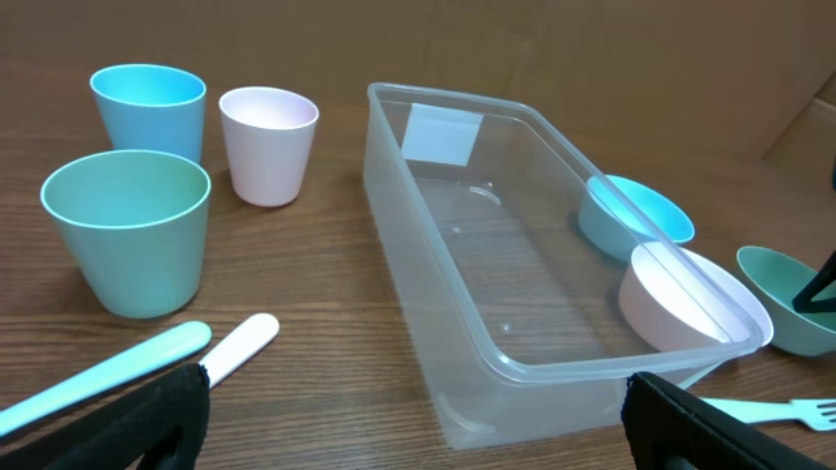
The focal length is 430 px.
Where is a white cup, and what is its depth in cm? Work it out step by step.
Location: (271, 116)
Edge pixels: (269, 88), (269, 205)
Apparent size = 205 − 88 = 117 px
True size ≈ 10.1 cm
Depth = focal length × true size / apparent size = 430 × 10.1 / 117 = 37.1 cm
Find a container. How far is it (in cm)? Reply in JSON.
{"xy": [529, 347], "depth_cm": 32.5}
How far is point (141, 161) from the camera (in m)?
0.255
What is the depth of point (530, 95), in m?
0.673
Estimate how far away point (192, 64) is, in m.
0.528
